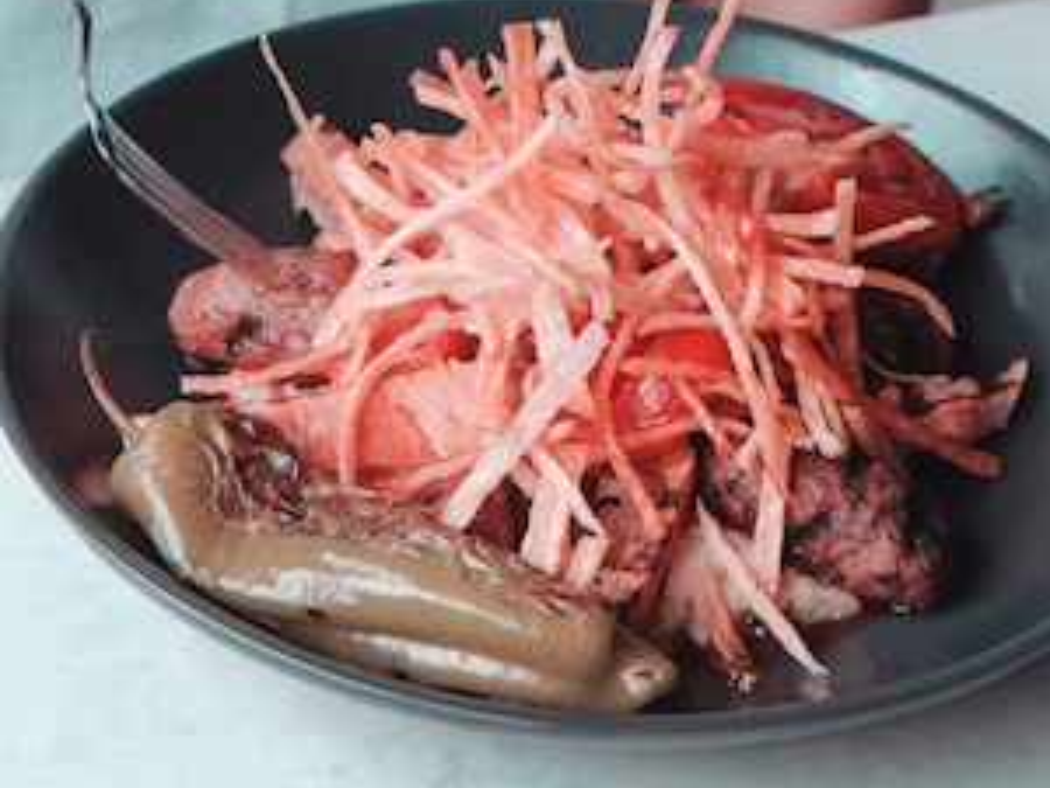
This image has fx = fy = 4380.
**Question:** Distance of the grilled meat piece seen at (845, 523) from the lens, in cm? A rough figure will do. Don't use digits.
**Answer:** ninety-two centimetres

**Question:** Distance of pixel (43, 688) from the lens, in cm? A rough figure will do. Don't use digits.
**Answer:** ninety centimetres

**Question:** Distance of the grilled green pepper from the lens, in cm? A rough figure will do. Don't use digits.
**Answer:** eighty-seven centimetres

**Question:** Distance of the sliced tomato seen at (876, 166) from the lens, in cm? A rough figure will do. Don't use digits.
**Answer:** one hundred one centimetres

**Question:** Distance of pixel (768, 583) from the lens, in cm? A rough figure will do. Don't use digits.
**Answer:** ninety-one centimetres

